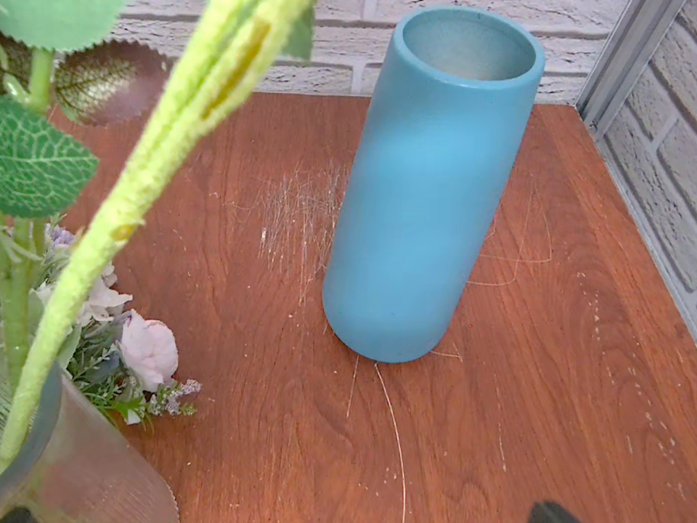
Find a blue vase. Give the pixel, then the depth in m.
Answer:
(426, 190), 0.257 m

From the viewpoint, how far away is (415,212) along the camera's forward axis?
26.8cm

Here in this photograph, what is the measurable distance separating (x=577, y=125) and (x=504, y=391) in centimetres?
33.6

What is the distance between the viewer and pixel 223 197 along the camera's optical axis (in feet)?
1.493

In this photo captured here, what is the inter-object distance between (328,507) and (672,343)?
0.302m

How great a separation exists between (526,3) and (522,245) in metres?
0.257

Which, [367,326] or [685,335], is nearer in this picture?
[367,326]

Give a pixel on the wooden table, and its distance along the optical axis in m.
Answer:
[369, 432], 0.347 m

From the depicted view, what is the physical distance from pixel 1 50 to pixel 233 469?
0.930ft

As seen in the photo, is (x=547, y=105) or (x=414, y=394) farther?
(x=547, y=105)

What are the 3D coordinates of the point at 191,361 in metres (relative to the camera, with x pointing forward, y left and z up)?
(0.357, 0.120, -0.070)

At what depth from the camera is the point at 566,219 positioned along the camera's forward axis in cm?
49.5

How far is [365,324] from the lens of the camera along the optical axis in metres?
0.347

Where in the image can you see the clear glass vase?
(109, 507)

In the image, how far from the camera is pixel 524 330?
415 mm

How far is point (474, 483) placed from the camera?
340 millimetres

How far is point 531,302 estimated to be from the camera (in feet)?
1.418

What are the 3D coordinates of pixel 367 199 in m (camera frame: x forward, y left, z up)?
(0.284, -0.008, 0.033)

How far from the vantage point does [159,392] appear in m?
0.311

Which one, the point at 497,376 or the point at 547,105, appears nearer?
the point at 497,376
